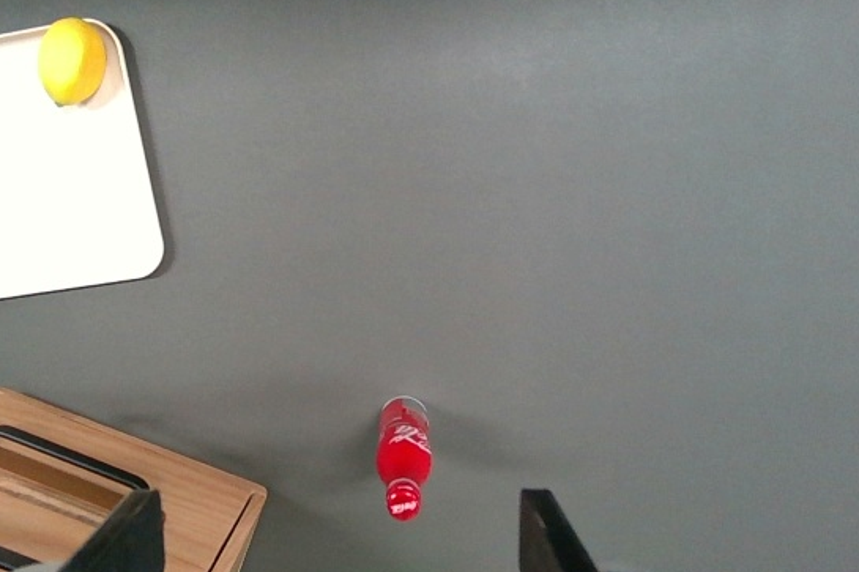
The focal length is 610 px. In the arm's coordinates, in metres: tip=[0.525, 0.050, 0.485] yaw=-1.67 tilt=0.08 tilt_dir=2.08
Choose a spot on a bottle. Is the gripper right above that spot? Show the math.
Bottle: pixel (402, 460)
Going straight down, the gripper lands at: (395, 262)
Offset right in the picture ≈ 0.009 m
Offset up in the picture ≈ -0.163 m
Picture right, in the arm's axes = (cos(yaw), sin(yaw)) = (cos(-1.67), sin(-1.67)) = (-0.099, -0.995)
Picture up, in the arm's axes = (-sin(yaw), cos(yaw)) = (0.995, -0.099)
Move = offset right * picture right + offset up * picture up = 0.009 * (-0.099, -0.995) + (-0.163) * (0.995, -0.099) = (-0.163, 0.007) m
New position = tip + move = (0.525, 0.050) + (-0.163, 0.007) = (0.362, 0.057) m
Distance to move = sqrt((-0.163)^2 + 0.007^2) = 0.163 m
Lined up (within 0.02 m)? 0.163 >= 0.02, so no
